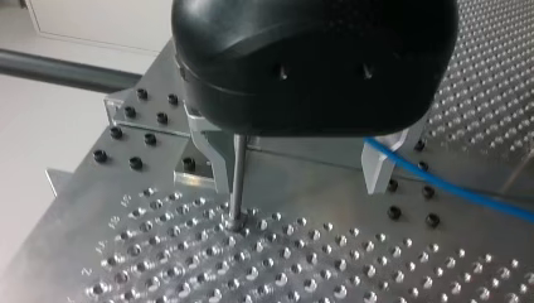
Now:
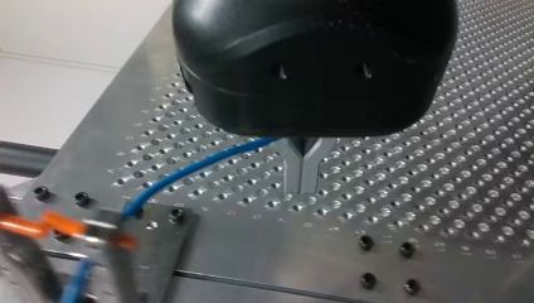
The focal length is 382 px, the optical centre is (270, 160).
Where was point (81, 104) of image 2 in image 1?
hidden
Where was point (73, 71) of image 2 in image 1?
[106, 52]
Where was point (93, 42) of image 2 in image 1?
[127, 25]
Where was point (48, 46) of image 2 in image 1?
[84, 28]
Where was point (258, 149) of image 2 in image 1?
hidden
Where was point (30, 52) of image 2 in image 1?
[67, 33]
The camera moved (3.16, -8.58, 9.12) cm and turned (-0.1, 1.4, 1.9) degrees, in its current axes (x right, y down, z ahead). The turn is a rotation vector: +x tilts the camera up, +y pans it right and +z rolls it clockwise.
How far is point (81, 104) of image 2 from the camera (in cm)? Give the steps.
In image 1: hidden, so can't triangulate
Depth ≈ 144.6 cm
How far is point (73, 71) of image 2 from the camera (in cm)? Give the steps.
In image 1: (106, 52)
Lens distortion: small
Without the rotation = (106, 52) rotated by (0.1, -1.4, -1.9) degrees = (91, 56)
Shift in x = 91 - 73 = 18 px
Pixels from centre = 91 - 270 = -179 px
Depth = (focal length * move right - pixels from centre * move ahead) / shift = (382 * 3.16 - (-179) * 9.12) / 18 = (1207.12 - (-1632.48)) / 18 = 2839.6 / 18 = 157.8 cm
